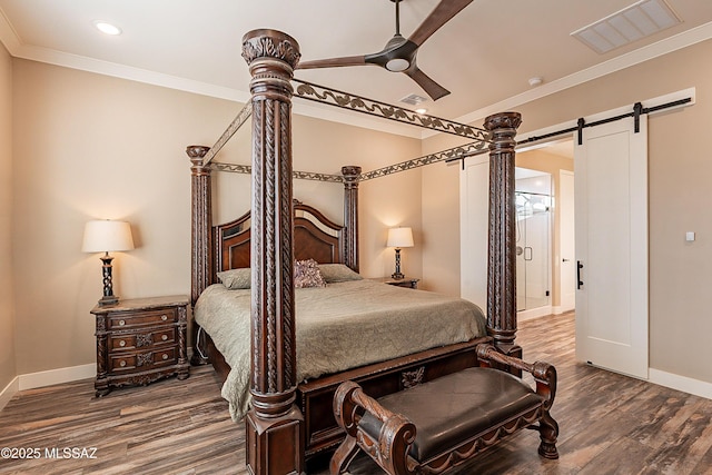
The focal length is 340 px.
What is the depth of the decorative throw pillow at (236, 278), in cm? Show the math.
Edges: (217, 277), (251, 275)
Actual span ≈ 35.1 cm
Apparent span = √((251 − 217)² + (277 − 275)²) = 34 px
Distance from the camera = focal length × actual span ÷ apparent span = 340 × 35.1 ÷ 34 = 351.0 cm
